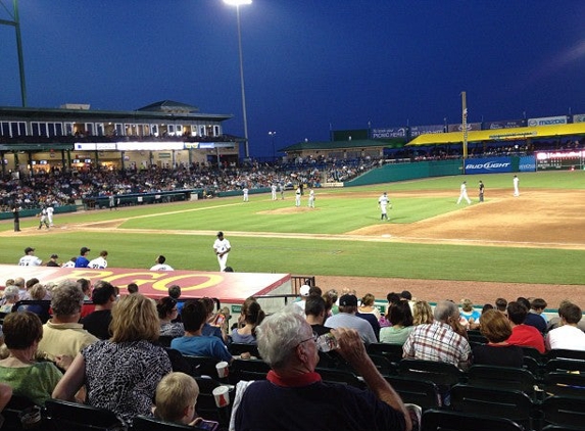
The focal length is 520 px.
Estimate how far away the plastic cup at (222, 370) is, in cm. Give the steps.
Edge pixels: (222, 361), (222, 378)
Actual size ≈ 15.6 cm
Apparent size = 378 − 361 = 17 px
Depth = focal length × actual size ÷ apparent size = 520 × 15.6 ÷ 17 = 477.2 cm
